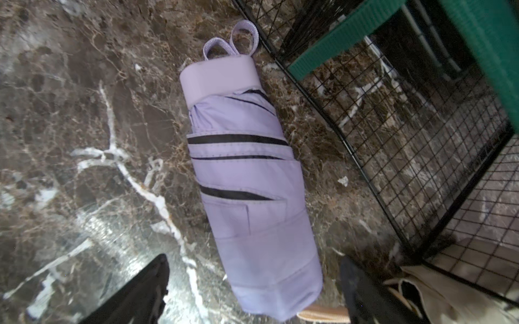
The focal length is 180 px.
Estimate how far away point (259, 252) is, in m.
0.105
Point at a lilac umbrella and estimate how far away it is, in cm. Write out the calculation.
Pixel: (247, 170)
Edge pixels: (200, 190), (295, 160)
Size in the image = √((295 - 200)² + (190 - 160)²) = 100 px
True size ≈ 6.5 cm
Depth = focal length × true size / size in the image = 180 × 6.5 / 100 = 11.7 cm
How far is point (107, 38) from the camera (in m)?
0.129
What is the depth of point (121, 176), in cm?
12.9
